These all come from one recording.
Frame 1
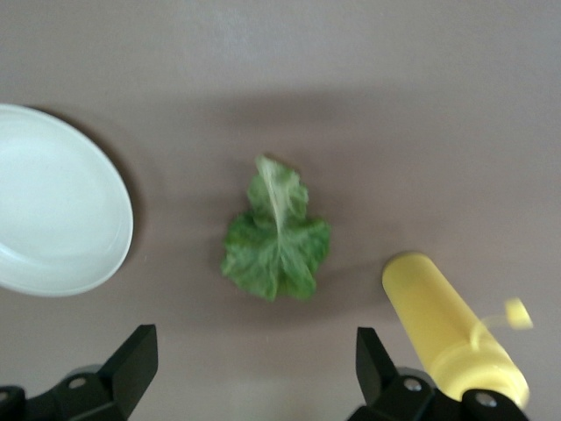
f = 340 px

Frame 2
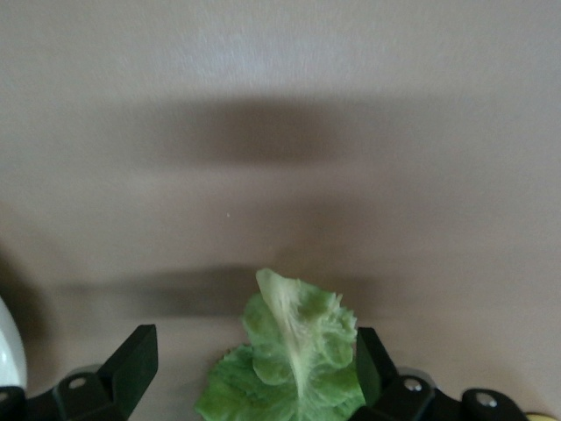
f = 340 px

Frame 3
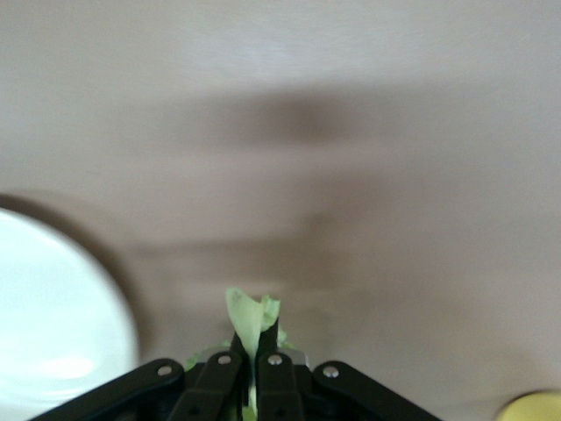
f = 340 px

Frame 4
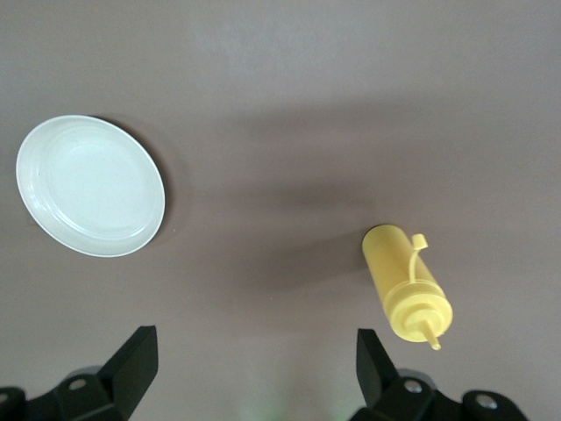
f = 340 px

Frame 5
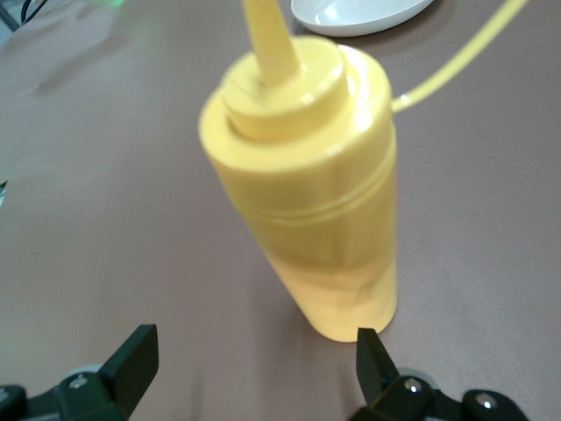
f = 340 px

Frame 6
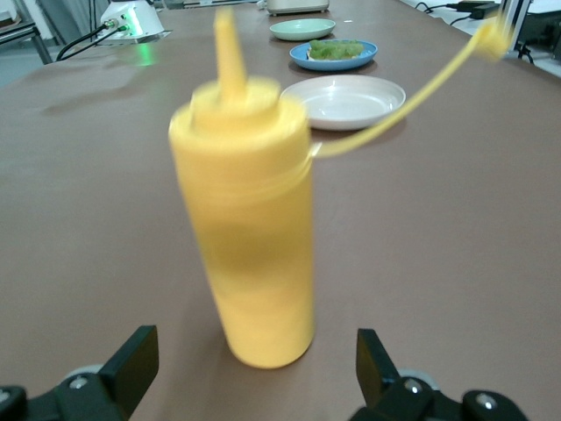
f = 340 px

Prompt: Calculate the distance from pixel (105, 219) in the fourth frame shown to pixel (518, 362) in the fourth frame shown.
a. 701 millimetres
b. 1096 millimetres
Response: a.

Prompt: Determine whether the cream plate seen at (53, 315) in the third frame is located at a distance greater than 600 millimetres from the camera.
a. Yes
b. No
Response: b.

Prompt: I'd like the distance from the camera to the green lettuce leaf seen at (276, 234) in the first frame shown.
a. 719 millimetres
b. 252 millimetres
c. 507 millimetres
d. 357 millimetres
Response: d.

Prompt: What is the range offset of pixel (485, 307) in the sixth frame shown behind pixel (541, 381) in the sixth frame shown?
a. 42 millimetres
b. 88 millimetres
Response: a.

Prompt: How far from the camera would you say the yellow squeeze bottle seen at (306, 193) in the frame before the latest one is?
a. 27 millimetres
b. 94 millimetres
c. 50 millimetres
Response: b.

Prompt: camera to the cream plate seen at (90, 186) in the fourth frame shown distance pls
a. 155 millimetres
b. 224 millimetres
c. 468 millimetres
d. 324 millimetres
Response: c.

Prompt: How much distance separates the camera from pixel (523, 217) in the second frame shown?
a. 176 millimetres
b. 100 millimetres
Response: a.

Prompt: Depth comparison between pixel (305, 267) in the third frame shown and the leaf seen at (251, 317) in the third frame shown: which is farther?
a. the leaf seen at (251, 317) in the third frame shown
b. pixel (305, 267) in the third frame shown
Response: b.

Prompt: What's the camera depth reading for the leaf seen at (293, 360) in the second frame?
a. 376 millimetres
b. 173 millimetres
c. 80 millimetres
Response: b.

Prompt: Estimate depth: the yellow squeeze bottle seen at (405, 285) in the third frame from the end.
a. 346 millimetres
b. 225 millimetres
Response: a.

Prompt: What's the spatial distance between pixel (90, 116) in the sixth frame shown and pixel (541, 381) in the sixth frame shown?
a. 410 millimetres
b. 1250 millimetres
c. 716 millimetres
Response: c.

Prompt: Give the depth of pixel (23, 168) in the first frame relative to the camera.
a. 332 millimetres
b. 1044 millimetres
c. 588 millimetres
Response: a.

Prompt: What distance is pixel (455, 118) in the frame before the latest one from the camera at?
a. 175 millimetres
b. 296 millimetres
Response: b.

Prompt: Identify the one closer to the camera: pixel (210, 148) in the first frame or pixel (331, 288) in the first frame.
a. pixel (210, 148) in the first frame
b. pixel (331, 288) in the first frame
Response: a.

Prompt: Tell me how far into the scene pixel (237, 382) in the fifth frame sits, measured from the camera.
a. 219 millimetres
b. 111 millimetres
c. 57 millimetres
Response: a.

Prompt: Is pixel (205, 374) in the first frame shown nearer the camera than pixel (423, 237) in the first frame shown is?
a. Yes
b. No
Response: b.

